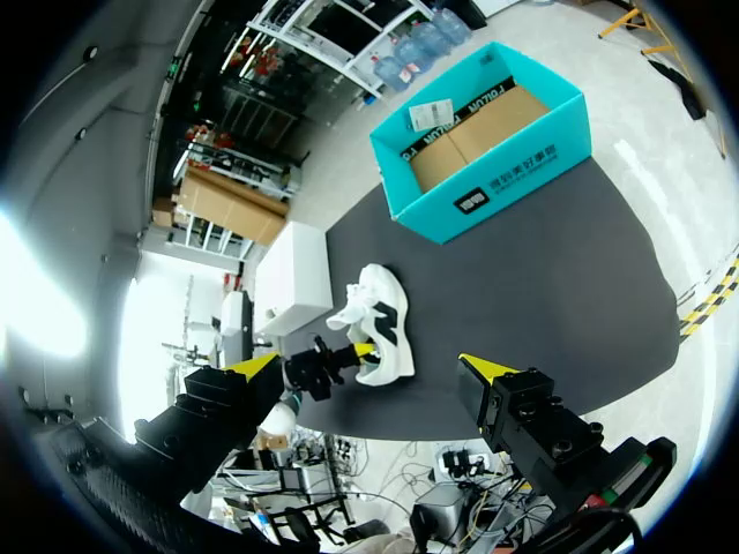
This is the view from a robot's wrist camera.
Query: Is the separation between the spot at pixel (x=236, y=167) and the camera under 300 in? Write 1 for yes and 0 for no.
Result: 1
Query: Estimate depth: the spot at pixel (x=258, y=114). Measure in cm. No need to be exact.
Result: 358 cm
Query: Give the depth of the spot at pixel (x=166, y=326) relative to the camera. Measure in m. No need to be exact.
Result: 3.19 m
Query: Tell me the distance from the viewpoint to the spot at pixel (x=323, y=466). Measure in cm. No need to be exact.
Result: 155 cm
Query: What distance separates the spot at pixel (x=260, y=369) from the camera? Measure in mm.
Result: 88 mm
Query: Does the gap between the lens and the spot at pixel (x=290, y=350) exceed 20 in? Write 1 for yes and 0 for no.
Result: 1
